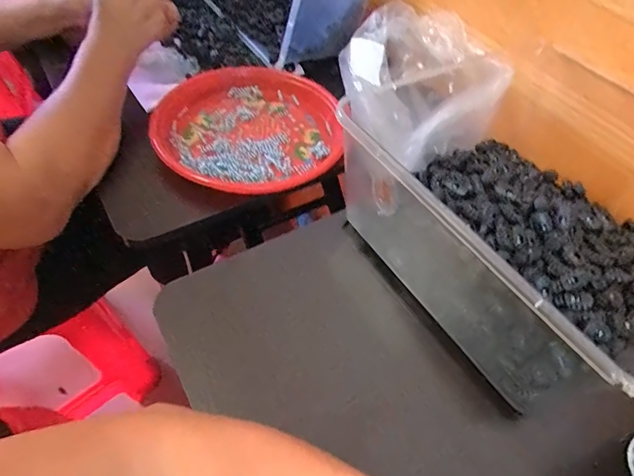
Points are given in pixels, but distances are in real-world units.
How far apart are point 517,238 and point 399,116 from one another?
0.801ft

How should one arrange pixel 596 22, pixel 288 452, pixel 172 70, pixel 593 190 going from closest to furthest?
pixel 288 452 → pixel 596 22 → pixel 593 190 → pixel 172 70

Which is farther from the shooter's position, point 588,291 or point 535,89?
point 535,89

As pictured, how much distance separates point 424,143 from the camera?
482 millimetres

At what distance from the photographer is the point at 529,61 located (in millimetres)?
497

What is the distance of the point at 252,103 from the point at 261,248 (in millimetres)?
273

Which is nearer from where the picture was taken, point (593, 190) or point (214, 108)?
point (593, 190)

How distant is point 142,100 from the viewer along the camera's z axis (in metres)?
0.64

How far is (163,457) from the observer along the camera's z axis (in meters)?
0.25

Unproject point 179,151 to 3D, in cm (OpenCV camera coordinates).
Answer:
(-17.7, -11.1, 53.8)

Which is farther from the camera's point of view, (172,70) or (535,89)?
(172,70)

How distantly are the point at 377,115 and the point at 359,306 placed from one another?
24.6 cm

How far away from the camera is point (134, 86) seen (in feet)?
2.03

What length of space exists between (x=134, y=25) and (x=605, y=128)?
0.60m

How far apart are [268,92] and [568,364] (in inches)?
20.10

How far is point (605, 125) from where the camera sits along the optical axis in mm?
464

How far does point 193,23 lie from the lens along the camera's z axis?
73.8cm

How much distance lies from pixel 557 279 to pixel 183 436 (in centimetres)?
30.8

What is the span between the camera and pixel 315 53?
66.8 centimetres

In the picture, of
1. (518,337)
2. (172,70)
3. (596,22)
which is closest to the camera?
(518,337)

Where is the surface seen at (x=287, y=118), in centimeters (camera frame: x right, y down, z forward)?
(-4.1, -16.8, 59.1)

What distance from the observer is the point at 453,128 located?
0.50 m

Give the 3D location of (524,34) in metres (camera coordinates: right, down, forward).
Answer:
(0.245, -0.240, 0.494)
